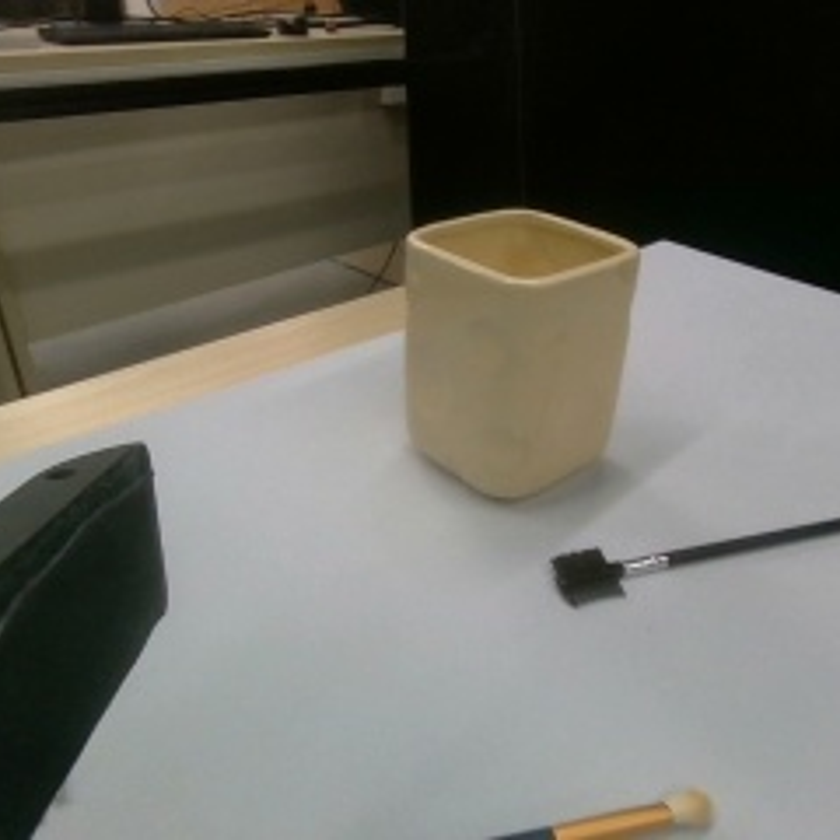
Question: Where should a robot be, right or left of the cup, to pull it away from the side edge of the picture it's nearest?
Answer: left

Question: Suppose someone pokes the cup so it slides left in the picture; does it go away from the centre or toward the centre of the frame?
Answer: toward the centre

